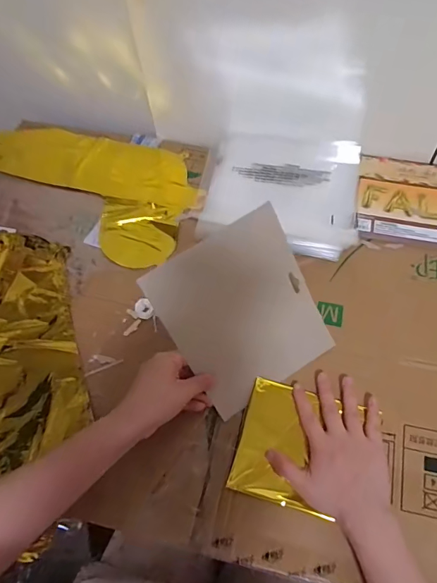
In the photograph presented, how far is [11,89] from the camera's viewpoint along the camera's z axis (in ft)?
2.941

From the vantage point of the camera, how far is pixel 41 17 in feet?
2.240

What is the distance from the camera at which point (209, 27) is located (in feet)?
1.896

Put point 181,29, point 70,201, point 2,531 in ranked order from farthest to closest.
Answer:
1. point 70,201
2. point 181,29
3. point 2,531

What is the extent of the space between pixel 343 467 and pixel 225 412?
0.140m

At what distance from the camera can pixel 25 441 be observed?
463 millimetres

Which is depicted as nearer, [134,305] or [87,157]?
[134,305]

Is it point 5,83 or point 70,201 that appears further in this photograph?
point 5,83

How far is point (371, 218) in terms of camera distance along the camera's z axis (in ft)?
1.952

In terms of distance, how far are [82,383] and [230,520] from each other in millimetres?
230

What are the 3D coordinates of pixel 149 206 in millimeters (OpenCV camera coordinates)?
(-102, -126, 635)

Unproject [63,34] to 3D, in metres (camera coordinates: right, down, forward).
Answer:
(-0.239, -0.399, 0.681)

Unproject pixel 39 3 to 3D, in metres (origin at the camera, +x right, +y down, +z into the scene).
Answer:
(-0.267, -0.430, 0.660)

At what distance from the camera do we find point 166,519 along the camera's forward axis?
0.416m

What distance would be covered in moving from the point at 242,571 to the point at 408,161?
25.83 inches

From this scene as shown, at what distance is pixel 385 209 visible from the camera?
0.603 m

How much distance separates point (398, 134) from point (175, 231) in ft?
1.227

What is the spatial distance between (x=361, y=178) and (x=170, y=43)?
336mm

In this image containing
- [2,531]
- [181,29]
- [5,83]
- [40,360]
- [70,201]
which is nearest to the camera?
[2,531]

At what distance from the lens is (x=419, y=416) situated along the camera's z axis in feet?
1.466

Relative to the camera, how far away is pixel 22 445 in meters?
0.461

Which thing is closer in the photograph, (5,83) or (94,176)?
(94,176)

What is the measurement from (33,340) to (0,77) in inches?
24.41
